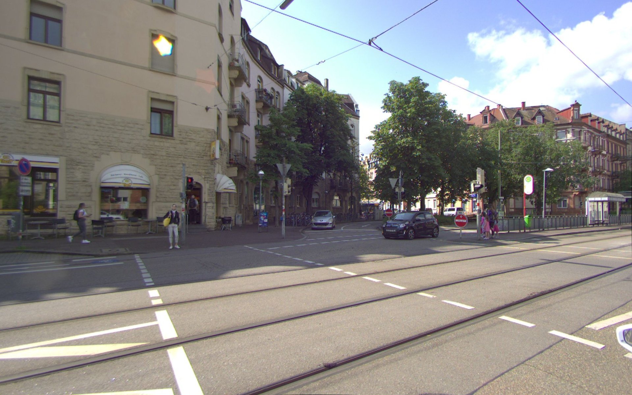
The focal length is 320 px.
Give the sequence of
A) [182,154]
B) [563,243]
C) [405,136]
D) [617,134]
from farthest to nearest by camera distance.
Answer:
[617,134] → [405,136] → [182,154] → [563,243]

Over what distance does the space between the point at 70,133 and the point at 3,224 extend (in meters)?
4.70

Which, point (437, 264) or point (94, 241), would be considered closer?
point (437, 264)

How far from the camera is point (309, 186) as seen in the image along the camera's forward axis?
118 feet

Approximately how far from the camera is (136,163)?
56.3ft

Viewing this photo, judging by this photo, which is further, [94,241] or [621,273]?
[94,241]

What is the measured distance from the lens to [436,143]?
29.9m

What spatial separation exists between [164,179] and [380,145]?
59.9ft

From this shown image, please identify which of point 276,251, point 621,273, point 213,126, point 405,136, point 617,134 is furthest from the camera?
point 617,134

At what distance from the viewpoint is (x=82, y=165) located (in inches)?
620

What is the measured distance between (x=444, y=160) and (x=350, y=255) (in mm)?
28039

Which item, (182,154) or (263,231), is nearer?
(182,154)

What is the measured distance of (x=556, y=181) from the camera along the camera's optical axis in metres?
43.6

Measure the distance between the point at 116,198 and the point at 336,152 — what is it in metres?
20.2

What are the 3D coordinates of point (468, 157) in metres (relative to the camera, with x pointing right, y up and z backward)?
(15.33, 4.14, -33.15)

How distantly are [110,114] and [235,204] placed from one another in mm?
11286

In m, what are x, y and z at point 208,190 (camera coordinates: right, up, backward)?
(-6.53, 0.55, -19.34)

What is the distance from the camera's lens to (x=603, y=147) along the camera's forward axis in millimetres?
65738

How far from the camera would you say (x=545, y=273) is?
24.0 feet

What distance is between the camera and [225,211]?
23.4 meters

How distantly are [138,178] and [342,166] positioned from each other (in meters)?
24.6

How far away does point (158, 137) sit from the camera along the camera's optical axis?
17744 millimetres

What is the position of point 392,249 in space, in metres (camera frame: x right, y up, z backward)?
(2.62, -1.66, -11.39)
